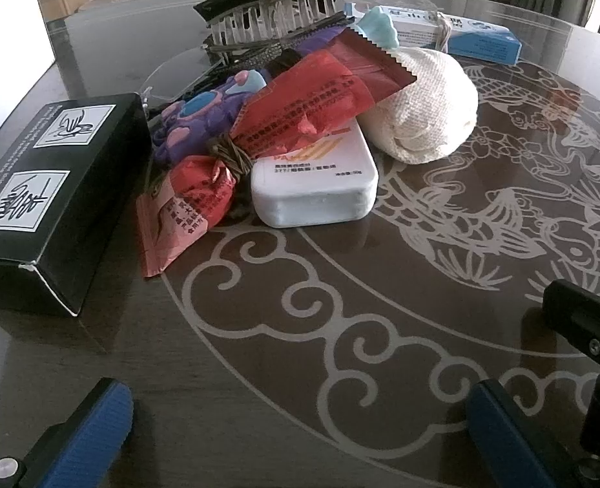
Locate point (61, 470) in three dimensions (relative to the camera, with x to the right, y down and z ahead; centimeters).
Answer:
(-5.1, 4.7, 6.2)

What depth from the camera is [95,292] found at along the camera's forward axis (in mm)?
137

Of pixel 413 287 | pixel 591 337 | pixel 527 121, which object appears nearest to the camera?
pixel 591 337

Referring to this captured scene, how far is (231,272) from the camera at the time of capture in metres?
0.143

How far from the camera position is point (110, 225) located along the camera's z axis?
0.502 ft

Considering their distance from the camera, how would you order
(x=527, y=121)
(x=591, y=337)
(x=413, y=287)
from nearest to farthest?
(x=591, y=337), (x=413, y=287), (x=527, y=121)

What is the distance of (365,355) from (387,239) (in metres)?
0.049

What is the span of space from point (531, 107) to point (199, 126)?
0.211 m

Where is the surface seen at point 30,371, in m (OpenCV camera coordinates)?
(-0.099, 0.045, 0.116)

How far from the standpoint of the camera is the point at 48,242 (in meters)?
0.111

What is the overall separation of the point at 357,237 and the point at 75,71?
270mm

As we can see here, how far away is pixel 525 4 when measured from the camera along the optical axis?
1.775m

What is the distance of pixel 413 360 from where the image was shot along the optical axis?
12.1 centimetres

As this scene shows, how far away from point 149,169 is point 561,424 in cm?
20.4

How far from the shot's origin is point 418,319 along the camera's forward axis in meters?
0.130

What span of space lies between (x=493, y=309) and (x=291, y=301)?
7.4 cm

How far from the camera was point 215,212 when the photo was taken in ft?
0.463

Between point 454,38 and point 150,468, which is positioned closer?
point 150,468

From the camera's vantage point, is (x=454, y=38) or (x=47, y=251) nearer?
(x=47, y=251)

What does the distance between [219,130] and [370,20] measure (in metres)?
0.092

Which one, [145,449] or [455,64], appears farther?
[455,64]

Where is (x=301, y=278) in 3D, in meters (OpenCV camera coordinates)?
(0.000, 0.012, 0.141)

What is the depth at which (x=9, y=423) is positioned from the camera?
102mm
